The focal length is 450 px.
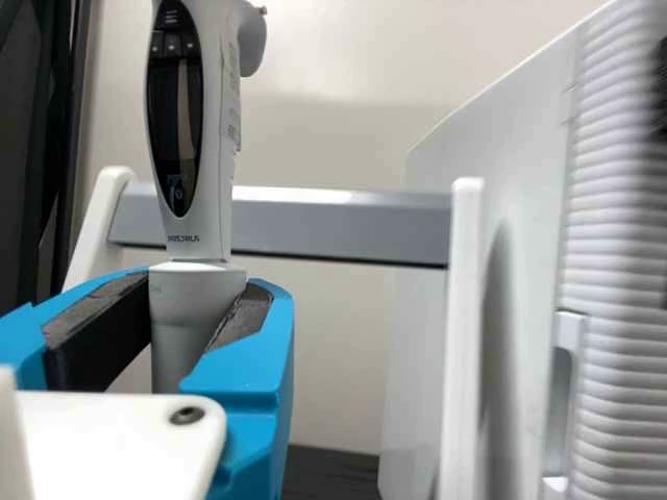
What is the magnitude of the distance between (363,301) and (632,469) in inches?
26.82

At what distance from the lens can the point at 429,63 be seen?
0.914 metres

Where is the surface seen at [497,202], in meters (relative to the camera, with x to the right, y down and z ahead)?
(0.116, -0.034, 0.322)

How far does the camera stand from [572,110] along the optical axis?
9.64 inches

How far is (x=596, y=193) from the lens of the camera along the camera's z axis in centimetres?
22.3

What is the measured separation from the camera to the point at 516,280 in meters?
0.288

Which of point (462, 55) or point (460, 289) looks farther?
point (462, 55)

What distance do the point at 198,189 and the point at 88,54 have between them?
1.144 m

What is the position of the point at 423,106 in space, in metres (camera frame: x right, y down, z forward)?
(0.182, -0.289, 0.914)

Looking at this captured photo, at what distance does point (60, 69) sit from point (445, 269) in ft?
3.468

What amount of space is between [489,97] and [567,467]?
10.17 inches

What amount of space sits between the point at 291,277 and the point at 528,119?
2.227ft

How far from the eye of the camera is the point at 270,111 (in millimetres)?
965

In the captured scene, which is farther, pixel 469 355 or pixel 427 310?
pixel 427 310

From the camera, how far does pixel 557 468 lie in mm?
237

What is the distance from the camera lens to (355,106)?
3.067 ft

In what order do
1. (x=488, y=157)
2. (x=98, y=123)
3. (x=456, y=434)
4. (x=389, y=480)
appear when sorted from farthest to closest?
(x=98, y=123)
(x=389, y=480)
(x=488, y=157)
(x=456, y=434)

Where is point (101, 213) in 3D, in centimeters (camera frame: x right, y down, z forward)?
(-17.0, -2.8, 33.8)

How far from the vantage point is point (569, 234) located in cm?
23.9

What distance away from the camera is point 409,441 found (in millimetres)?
463

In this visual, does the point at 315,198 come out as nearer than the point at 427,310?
Yes

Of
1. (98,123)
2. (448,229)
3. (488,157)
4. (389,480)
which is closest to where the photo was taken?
(448,229)

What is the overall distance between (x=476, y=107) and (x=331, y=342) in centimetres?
61.4
